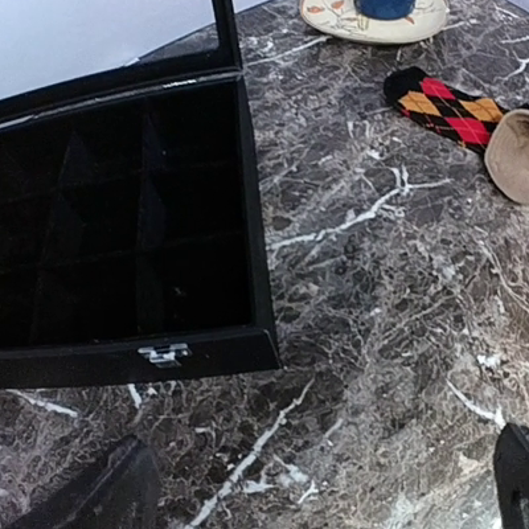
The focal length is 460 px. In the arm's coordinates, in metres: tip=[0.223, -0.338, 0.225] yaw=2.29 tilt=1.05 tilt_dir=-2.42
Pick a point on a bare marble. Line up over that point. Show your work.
Bare marble: at (447, 311)
Where the gripper would land: (327, 490)
Offset right in the picture ≈ 0.095 m
Offset up in the picture ≈ 0.128 m
Picture right, in the arm's axes = (cos(yaw), sin(yaw)) = (cos(2.29), sin(2.29)) = (-0.659, 0.752)
Picture up, in the arm's axes = (-sin(yaw), cos(yaw)) = (-0.752, -0.659)
Move = offset right * picture right + offset up * picture up = 0.095 * (-0.659, 0.752) + 0.128 * (-0.752, -0.659) = (-0.159, -0.013) m
New position = tip + move = (0.223, -0.338) + (-0.159, -0.013) = (0.064, -0.351) m
Length of the move = sqrt((-0.159)^2 + (-0.013)^2) = 0.160 m
Lined up before the move (within 0.02 m)? 0.160 >= 0.02, so no
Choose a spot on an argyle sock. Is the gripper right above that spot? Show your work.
Argyle sock: at (464, 118)
Where the gripper would land: (327, 490)
Offset right in the picture ≈ 0.149 m
Offset up in the picture ≈ 0.333 m
Picture right, in the arm's axes = (cos(yaw), sin(yaw)) = (cos(2.29), sin(2.29)) = (-0.659, 0.752)
Picture up, in the arm's axes = (-sin(yaw), cos(yaw)) = (-0.752, -0.659)
Move = offset right * picture right + offset up * picture up = 0.149 * (-0.659, 0.752) + 0.333 * (-0.752, -0.659) = (-0.349, -0.107) m
New position = tip + move = (0.223, -0.338) + (-0.349, -0.107) = (-0.126, -0.445) m
Length of the move = sqrt((-0.349)^2 + (-0.107)^2) = 0.365 m
Lined up (within 0.02 m)? 0.365 >= 0.02, so no
